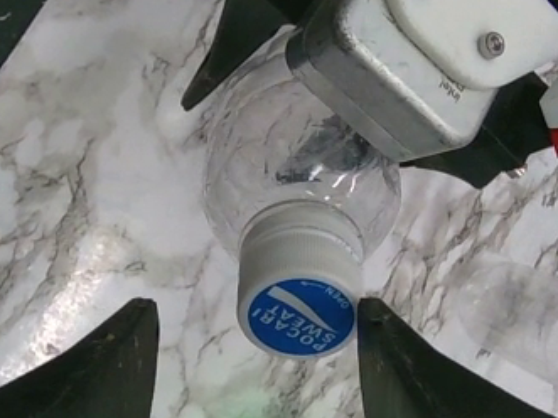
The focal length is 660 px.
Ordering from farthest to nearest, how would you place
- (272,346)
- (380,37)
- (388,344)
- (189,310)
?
(189,310)
(272,346)
(380,37)
(388,344)

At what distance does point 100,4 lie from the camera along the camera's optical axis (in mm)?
372

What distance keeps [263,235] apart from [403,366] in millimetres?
62

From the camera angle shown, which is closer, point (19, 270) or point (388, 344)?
point (388, 344)

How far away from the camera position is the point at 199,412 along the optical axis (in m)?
0.427

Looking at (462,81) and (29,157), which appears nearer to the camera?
(462,81)

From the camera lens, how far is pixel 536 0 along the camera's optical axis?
145mm

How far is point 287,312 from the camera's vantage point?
148 mm

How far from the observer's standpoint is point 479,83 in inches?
5.45

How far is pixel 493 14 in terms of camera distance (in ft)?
0.460

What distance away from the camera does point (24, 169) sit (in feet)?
1.222

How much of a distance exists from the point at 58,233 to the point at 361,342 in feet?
0.943

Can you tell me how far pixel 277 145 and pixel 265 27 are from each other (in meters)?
0.060

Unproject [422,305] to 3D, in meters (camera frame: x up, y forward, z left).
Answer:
(-0.069, 0.467, -0.102)

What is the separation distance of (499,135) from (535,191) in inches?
14.24

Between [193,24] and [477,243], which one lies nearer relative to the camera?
[193,24]

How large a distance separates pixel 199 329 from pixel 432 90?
31.0 centimetres

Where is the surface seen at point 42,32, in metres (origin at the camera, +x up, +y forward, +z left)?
(0.096, 0.365, 0.129)

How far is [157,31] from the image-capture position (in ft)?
1.258

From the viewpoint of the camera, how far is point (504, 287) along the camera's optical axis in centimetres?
45.8

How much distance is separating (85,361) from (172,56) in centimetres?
30.7

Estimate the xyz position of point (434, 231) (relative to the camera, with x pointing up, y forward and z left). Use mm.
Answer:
(-16, 461, -108)

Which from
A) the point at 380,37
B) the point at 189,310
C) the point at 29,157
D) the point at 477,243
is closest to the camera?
the point at 380,37
